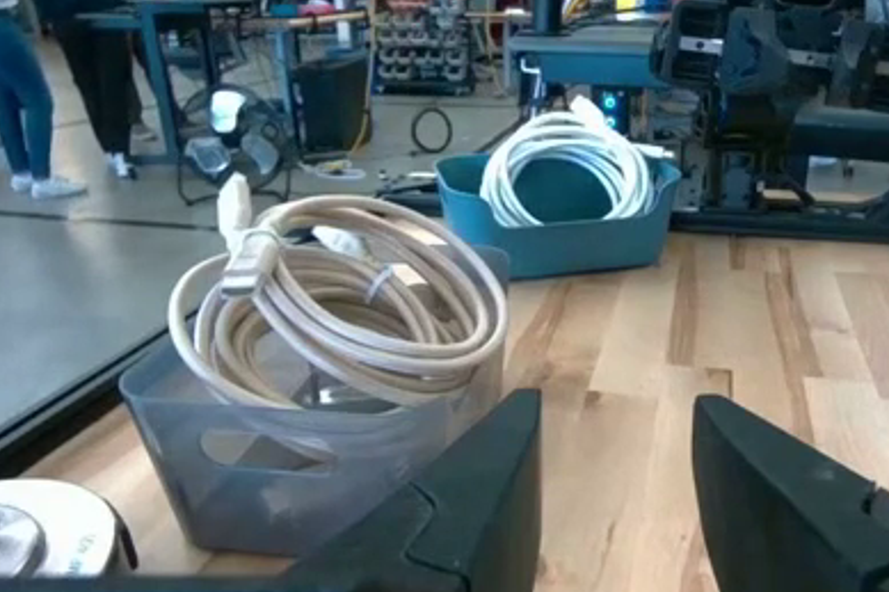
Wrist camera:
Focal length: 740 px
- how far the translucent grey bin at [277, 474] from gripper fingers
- 0.248 m.
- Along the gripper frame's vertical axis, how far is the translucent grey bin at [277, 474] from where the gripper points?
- Down 0.124 m.
